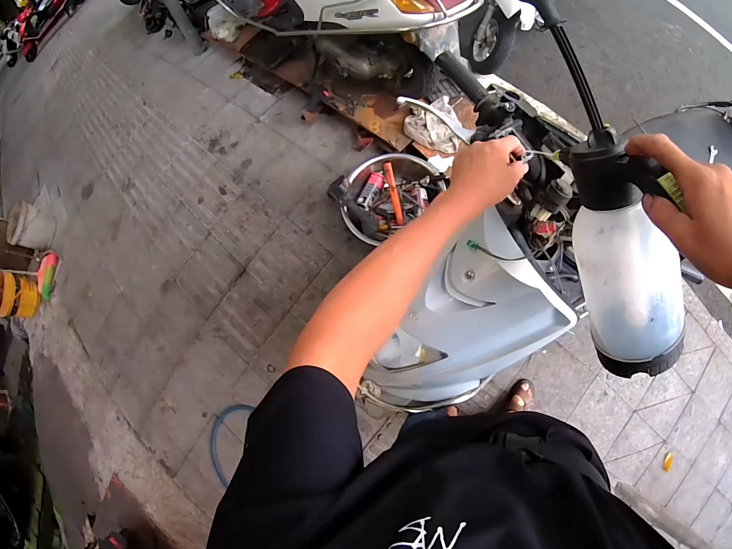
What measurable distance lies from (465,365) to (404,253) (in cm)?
43.9

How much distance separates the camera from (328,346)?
328 millimetres

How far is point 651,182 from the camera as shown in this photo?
0.716 ft

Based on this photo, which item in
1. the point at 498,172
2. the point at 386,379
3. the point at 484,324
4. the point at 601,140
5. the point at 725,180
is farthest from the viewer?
the point at 386,379

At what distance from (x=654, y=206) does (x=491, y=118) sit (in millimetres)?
330

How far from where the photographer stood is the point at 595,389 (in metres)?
1.25

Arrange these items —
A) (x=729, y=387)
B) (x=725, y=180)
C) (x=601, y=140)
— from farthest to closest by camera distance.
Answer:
1. (x=729, y=387)
2. (x=601, y=140)
3. (x=725, y=180)

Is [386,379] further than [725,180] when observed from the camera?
Yes

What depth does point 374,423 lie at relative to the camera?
1316 millimetres

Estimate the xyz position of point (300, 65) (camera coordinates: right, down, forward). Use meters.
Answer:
(-0.349, -0.995, 1.531)

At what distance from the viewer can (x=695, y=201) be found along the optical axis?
168mm

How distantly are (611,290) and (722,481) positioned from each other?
6.844ft

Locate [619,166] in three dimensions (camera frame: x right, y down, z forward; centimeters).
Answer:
(21.6, -10.1, 25.5)

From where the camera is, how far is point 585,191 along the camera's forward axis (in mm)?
302

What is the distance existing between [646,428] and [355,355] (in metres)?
1.61

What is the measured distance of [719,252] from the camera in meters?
0.15

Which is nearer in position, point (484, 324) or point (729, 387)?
point (484, 324)

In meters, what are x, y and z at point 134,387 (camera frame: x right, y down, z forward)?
(-1.159, 0.507, 1.468)

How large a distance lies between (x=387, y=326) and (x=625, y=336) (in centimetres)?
26.4

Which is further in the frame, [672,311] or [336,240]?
[336,240]

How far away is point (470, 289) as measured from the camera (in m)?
0.62

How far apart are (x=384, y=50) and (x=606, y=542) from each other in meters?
1.51

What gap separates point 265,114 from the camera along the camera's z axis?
5.597 ft
